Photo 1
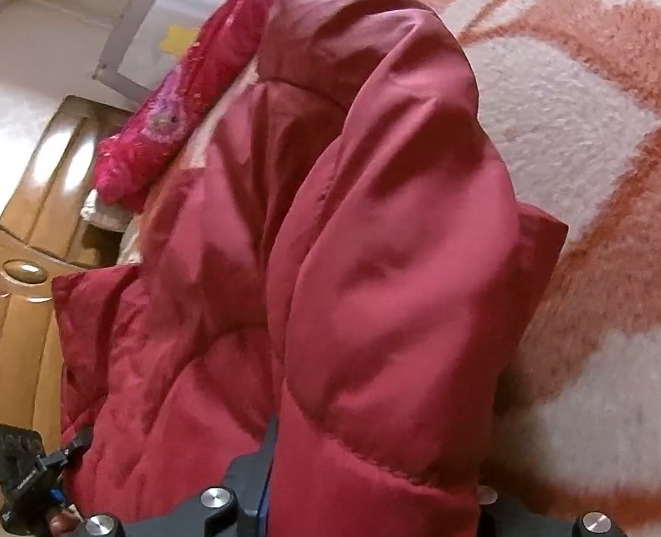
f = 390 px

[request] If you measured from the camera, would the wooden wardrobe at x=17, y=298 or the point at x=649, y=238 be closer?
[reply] The point at x=649, y=238.
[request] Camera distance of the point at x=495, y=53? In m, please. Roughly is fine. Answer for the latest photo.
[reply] 0.21 m.
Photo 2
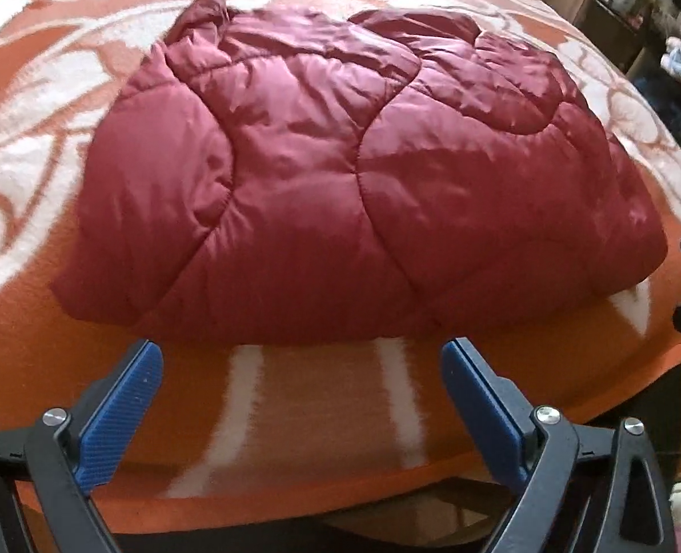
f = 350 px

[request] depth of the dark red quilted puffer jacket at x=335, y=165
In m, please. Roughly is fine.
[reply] 0.16 m.
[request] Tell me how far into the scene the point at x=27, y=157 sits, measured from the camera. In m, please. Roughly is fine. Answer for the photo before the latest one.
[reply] 1.26 m.
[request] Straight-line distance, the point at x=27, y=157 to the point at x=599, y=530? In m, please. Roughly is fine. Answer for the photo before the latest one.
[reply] 1.88 m.
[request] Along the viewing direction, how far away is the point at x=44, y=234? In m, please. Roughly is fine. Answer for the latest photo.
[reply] 0.21 m.
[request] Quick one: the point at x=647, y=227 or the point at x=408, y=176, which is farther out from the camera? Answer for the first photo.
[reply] The point at x=647, y=227.
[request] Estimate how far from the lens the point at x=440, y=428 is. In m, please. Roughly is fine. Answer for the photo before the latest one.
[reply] 0.06 m.
